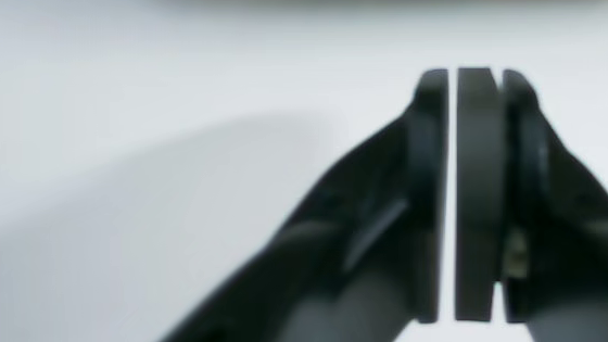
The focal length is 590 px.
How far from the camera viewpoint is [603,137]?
0.143 m

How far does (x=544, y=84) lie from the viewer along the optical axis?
5.53 inches

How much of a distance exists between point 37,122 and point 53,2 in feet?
0.105

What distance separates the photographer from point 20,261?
0.195 m

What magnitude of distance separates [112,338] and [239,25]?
105 millimetres

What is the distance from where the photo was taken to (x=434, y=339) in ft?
0.586

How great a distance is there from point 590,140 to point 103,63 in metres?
0.125

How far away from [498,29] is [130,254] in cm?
12.0

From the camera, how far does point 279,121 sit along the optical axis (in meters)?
0.160

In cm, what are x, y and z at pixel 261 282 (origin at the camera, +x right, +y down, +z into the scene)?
(-0.4, 1.3, 7.3)

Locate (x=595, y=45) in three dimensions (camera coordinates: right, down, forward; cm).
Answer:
(7.2, -3.2, 13.5)

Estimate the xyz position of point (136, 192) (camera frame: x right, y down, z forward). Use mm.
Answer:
(-43, 5, 177)

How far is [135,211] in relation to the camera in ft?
0.590

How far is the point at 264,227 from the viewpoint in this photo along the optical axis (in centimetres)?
17.3

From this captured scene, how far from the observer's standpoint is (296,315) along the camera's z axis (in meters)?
0.068

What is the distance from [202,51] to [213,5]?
1.2 cm

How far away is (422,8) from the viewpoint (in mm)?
140
